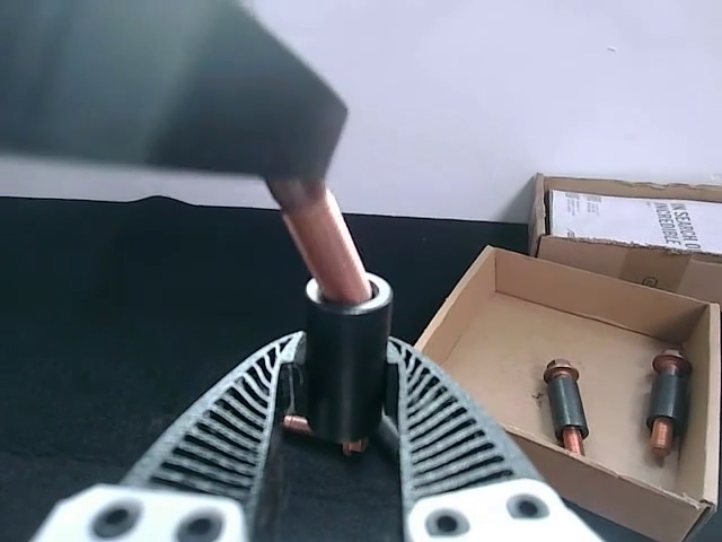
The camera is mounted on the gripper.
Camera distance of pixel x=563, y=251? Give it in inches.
about 14.8 inches
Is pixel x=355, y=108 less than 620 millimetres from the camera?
yep
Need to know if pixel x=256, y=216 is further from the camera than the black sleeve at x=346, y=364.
yep
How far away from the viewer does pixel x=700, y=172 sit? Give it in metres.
about 0.434 metres
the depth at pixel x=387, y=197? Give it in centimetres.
about 50.4 centimetres
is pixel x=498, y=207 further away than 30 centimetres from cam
yep
